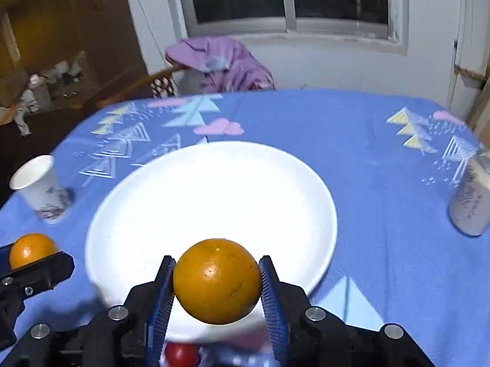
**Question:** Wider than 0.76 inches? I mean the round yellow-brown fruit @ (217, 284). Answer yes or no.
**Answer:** yes

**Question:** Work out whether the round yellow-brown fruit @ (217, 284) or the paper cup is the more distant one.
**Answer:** paper cup

